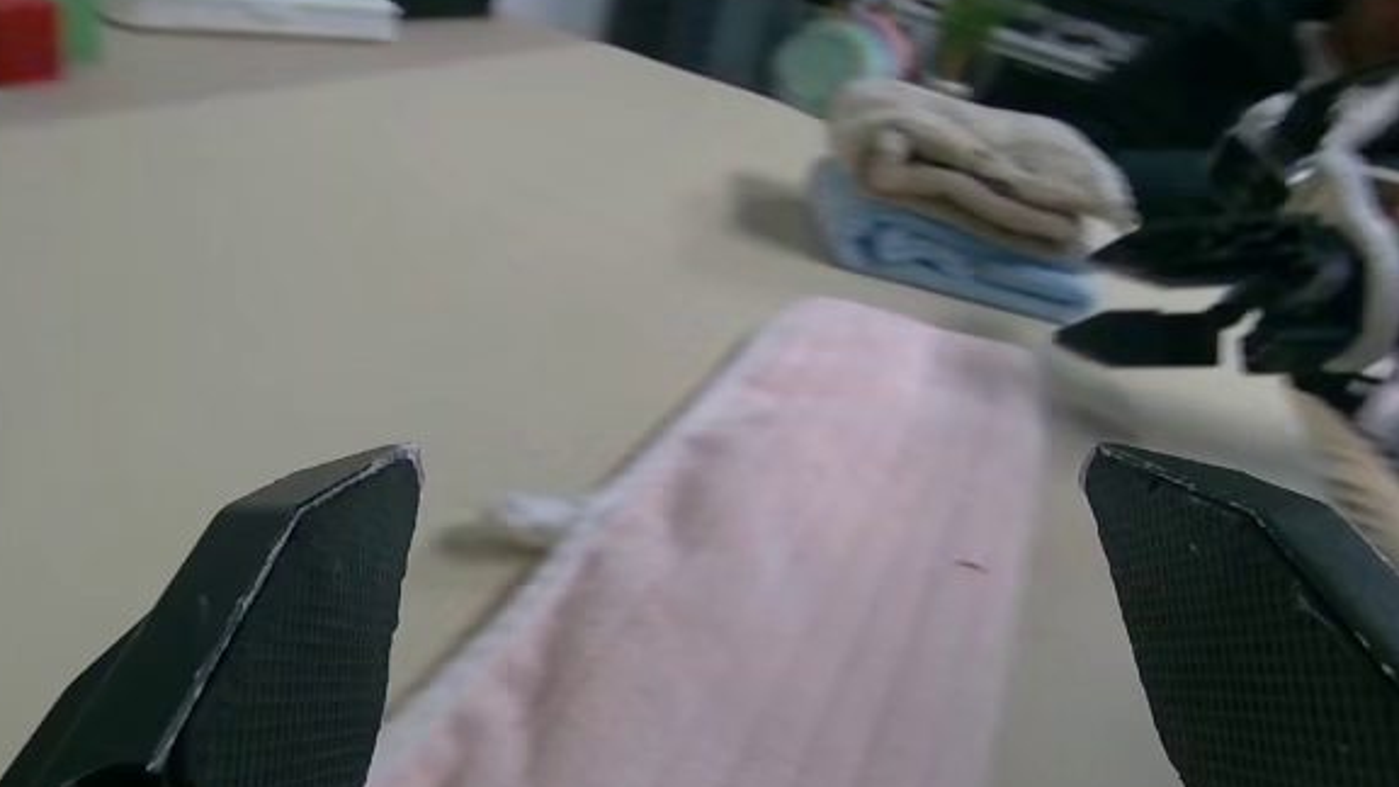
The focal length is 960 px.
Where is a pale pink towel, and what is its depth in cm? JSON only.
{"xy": [703, 756], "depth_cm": 20.3}
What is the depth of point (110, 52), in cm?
55.2
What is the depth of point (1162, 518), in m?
0.086
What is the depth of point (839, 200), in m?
0.532
